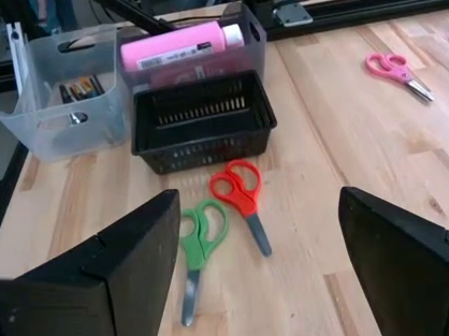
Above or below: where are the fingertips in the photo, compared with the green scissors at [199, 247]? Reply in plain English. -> In the photo, the fingertips are above the green scissors at [199, 247].
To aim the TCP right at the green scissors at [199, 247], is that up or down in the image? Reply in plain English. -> Down in the wrist-cam view.
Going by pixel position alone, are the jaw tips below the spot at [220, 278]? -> No.
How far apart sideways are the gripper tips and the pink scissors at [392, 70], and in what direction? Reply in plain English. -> I'd say 20.9 cm to the right.
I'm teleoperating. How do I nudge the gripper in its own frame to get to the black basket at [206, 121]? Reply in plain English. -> Shift 4.8 cm to the left, 7.5 cm down and 34.7 cm forward.
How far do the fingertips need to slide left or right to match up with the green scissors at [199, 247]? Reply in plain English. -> Looks like 4.4 cm to the left.
